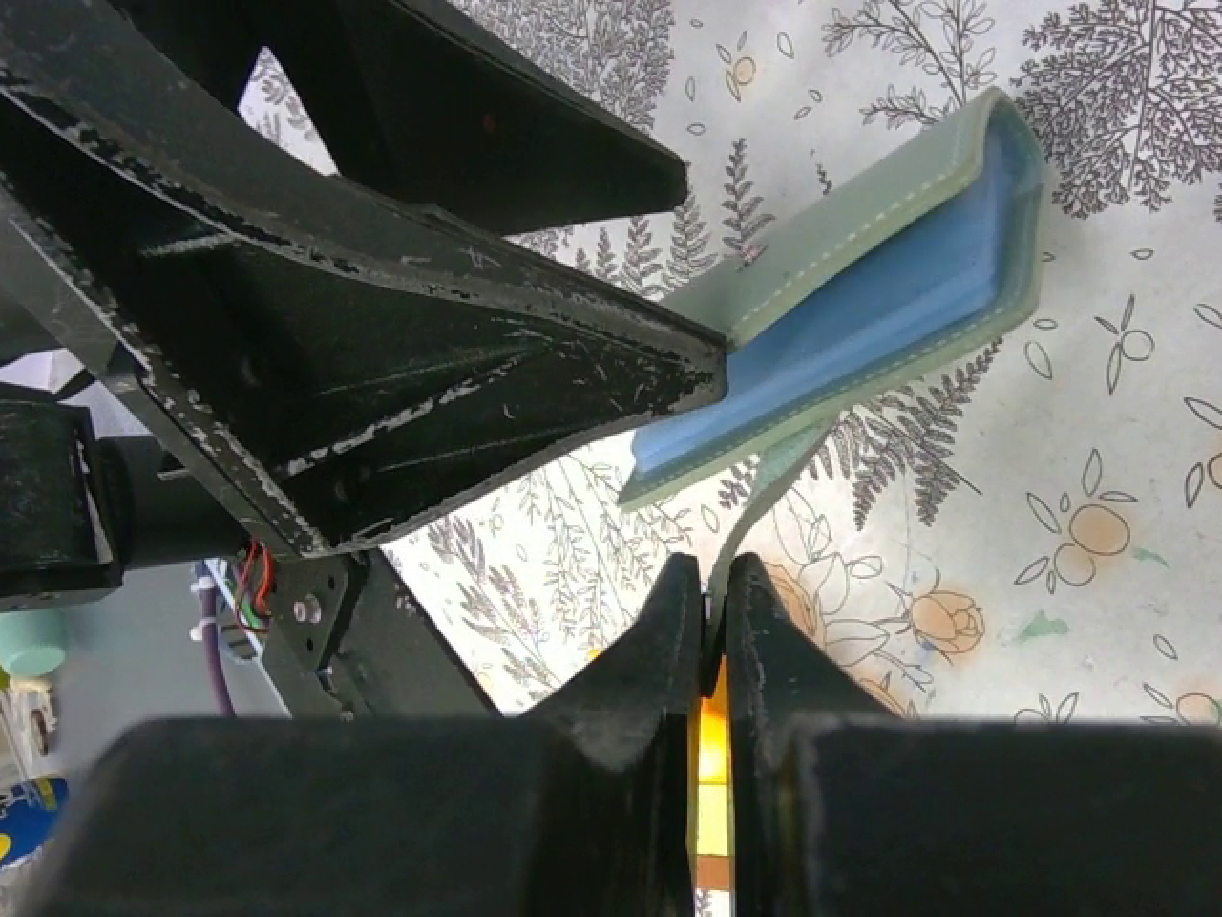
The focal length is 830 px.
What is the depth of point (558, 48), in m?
0.276
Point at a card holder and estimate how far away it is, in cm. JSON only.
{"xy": [888, 281], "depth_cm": 14.6}
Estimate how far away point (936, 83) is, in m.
0.200
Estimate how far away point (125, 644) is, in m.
0.555
